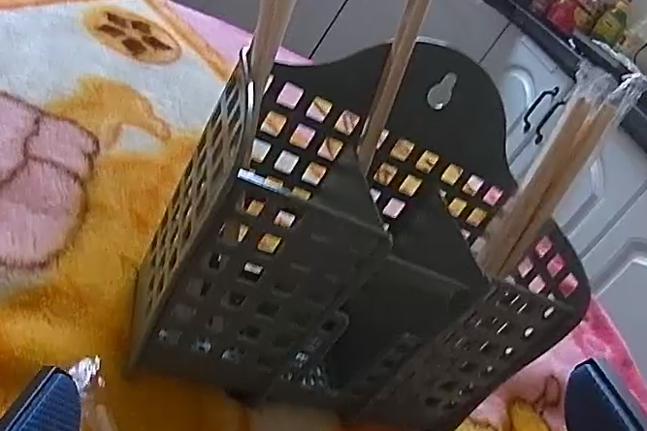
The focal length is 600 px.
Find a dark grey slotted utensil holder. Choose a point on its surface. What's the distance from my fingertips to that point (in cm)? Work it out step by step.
Where the fingertips would meet: at (311, 369), depth ~ 13.1 cm
Dark grey slotted utensil holder: at (290, 279), depth ~ 21.4 cm
Forward = object depth - fingertip depth = 21.4 - 13.1 = 8.3 cm
Right of the fingertips ~ -0.8 cm
Down from the fingertips ~ -1.1 cm
Total distance = sqrt(forward**2 + right**2 + down**2) = sqrt(8.3**2 + (-0.8)**2 + (-1.1)**2) = 8.4 cm
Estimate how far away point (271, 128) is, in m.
0.255
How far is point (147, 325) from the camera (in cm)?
22.0
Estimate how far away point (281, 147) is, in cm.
25.9
